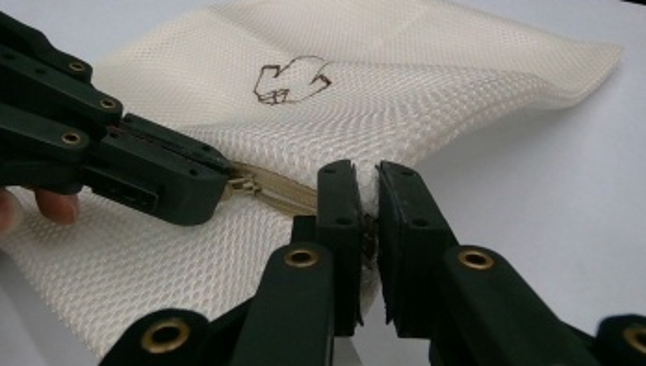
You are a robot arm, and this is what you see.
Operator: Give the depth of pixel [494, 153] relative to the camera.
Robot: Pixel [494, 153] sits about 23.3 cm away.
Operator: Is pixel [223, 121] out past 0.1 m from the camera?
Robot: Yes
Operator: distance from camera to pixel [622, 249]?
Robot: Estimated at 18.8 cm.
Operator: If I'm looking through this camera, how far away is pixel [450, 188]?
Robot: The camera is 21.6 cm from pixel [450, 188].
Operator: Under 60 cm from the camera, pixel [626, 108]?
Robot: Yes
